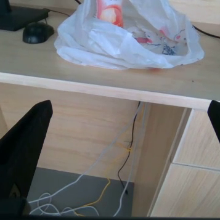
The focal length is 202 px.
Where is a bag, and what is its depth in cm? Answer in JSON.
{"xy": [129, 37], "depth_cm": 27.1}
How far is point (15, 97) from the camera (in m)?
0.920
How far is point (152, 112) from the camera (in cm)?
72.0
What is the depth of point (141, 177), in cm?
77.8
